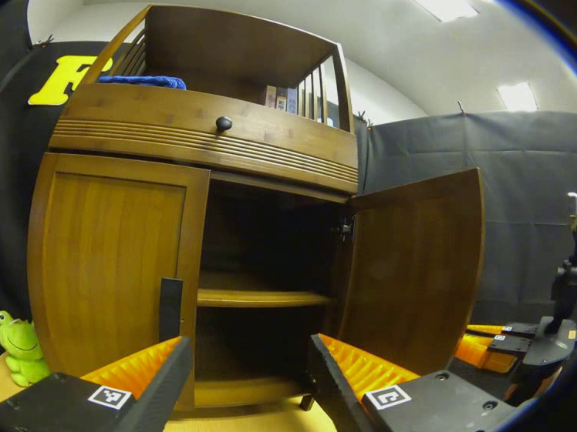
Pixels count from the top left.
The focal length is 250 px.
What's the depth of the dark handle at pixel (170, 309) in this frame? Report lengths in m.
0.290 m
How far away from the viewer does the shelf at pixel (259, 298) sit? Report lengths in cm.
40.5 cm
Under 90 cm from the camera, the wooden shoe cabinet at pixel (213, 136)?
yes
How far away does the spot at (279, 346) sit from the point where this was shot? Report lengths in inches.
25.8 in
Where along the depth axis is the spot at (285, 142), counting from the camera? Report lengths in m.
0.422 m
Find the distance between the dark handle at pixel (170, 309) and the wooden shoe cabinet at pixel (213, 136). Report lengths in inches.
12.2 in
